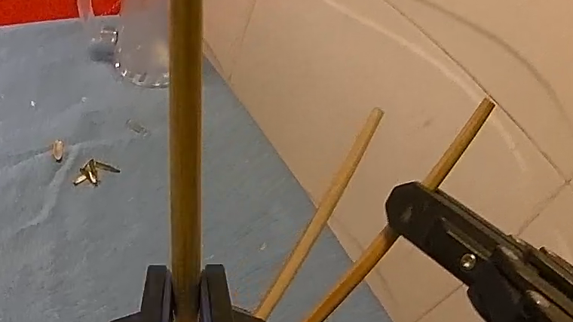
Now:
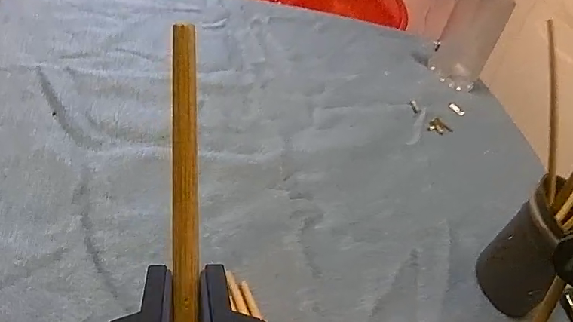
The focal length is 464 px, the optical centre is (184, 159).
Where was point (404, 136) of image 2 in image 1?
[26, 212]
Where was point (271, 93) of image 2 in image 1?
out of view
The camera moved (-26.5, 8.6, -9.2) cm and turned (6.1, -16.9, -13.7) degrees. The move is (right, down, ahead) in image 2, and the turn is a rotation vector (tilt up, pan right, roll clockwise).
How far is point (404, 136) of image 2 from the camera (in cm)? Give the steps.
Same point in image 1: (26, 212)
Lens distortion: too large to triangulate
Depth ~ 45.7 cm
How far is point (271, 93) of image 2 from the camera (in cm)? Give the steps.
Same point in image 1: out of view, so can't triangulate
Depth ~ 46.7 cm
